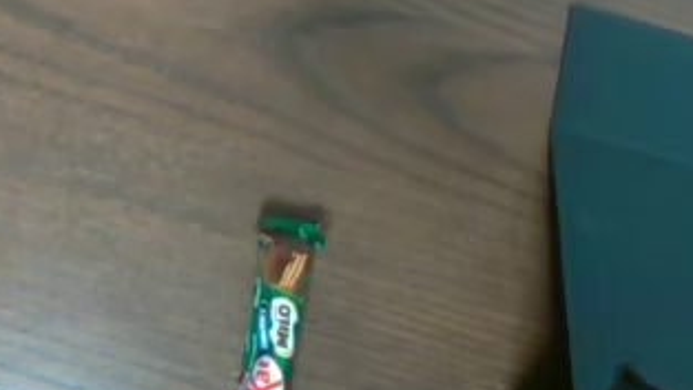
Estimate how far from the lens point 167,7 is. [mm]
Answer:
384 mm
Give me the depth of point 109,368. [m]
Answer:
0.359 m
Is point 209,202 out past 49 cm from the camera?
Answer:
No
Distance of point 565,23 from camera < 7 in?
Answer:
No
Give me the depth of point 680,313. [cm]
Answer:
37.9 cm
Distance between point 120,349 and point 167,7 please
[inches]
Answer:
7.2 in
